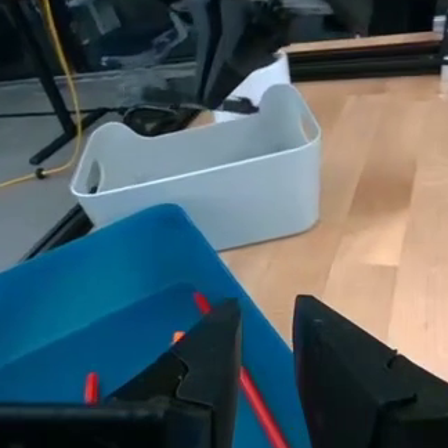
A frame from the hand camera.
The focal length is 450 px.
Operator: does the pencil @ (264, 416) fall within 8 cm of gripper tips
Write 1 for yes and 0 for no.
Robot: 0
